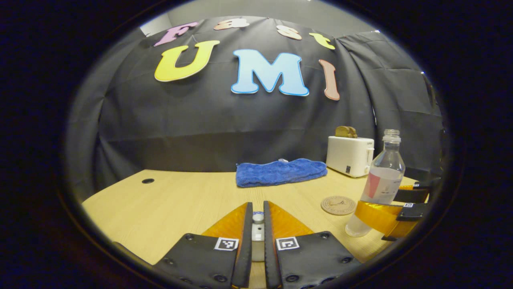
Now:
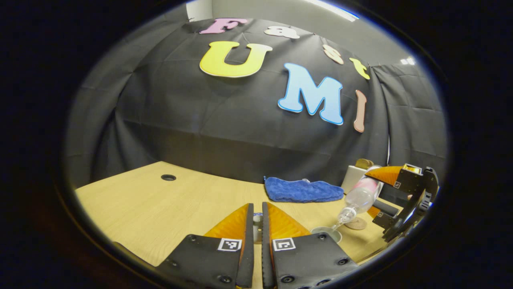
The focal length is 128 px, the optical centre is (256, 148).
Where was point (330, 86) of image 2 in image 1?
[287, 60]
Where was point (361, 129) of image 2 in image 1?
[336, 97]
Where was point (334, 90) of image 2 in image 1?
[292, 64]
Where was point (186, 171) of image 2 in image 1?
[164, 173]
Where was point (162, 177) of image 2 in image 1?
[143, 181]
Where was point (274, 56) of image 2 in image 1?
[223, 48]
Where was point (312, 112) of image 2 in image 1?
[269, 89]
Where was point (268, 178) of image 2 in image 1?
[240, 165]
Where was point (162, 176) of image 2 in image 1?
[142, 181]
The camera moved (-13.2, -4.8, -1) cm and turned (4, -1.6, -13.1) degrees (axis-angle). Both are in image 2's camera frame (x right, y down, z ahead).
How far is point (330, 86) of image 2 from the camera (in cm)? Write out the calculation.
Same point in image 1: (287, 60)
Lens distortion: too large to triangulate
Depth by eye ≈ 57.6 cm
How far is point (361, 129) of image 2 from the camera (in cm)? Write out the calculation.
Same point in image 1: (336, 97)
Lens distortion: too large to triangulate
Depth by eye ≈ 60.9 cm
